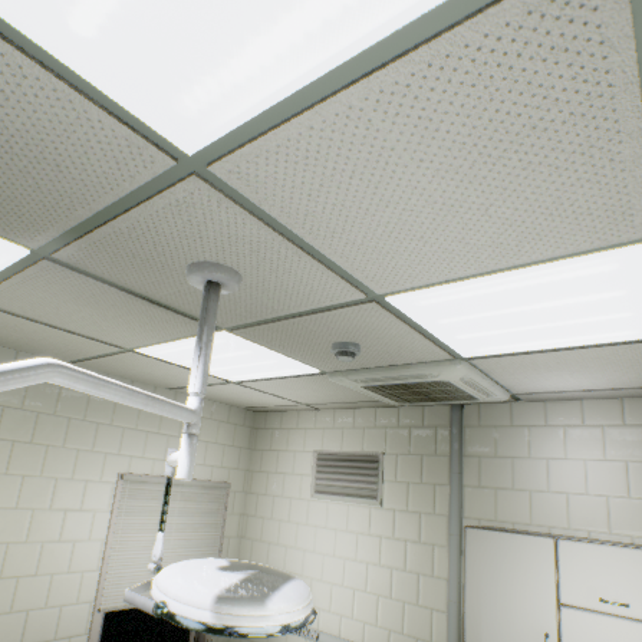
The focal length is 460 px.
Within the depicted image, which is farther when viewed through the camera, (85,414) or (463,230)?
(85,414)

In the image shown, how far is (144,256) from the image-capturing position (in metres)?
1.84

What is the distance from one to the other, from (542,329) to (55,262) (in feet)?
7.28

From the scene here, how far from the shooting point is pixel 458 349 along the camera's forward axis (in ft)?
8.56

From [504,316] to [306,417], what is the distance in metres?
3.21

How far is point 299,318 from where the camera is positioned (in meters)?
2.34

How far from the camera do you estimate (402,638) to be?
3581 millimetres

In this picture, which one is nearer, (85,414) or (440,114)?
(440,114)

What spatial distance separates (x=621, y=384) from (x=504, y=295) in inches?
66.0

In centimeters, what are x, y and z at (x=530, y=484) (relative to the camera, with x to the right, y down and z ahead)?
(160, 127, 347)

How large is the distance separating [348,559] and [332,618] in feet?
1.82

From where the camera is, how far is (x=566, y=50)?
0.94m

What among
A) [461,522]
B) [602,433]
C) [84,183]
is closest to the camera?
[84,183]

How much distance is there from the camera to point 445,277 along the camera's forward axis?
1.82m

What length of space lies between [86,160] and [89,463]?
3.27 metres

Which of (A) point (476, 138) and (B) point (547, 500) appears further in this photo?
(B) point (547, 500)

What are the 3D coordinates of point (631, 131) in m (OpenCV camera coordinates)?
(0.68, -0.41, 1.10)

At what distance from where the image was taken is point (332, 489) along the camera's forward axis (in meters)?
4.46

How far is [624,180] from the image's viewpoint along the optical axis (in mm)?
1249

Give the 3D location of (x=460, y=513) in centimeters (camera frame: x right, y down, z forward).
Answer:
(114, 159, 365)

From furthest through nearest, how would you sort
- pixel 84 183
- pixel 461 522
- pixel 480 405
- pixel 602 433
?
pixel 480 405
pixel 461 522
pixel 602 433
pixel 84 183

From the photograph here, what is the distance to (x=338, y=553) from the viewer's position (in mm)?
4187

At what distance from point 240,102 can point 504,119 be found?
59cm
